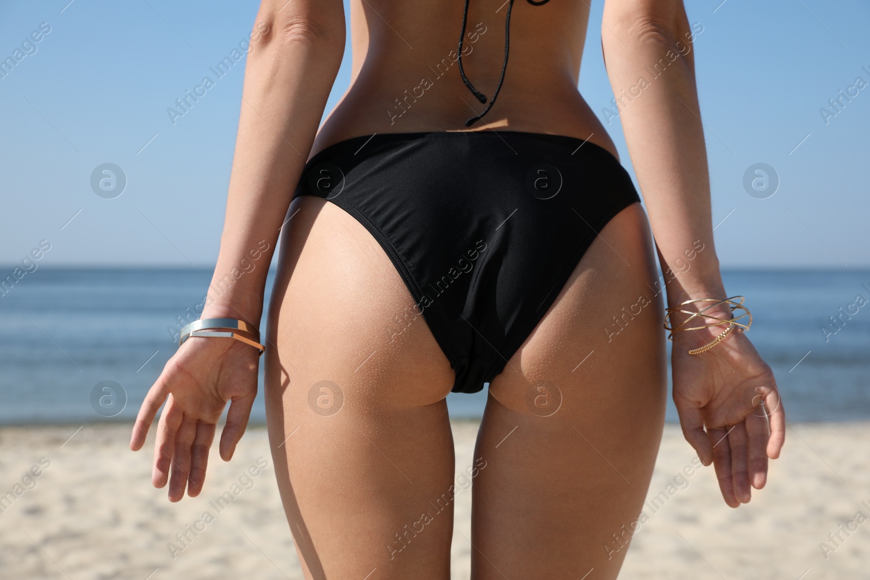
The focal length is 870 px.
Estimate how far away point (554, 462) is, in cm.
66.9
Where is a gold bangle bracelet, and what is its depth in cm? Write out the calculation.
Position in the image: (716, 318)
Edges: (665, 325), (751, 314)
Apparent size = √((751 − 665)² + (325 − 314)²) = 87 px
Actual size ≈ 7.0 cm
Distance from the camera = focal length × actual size / apparent size = 870 × 7.0 / 87 = 70.0 cm
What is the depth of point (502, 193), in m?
0.676
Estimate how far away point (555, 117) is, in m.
0.739
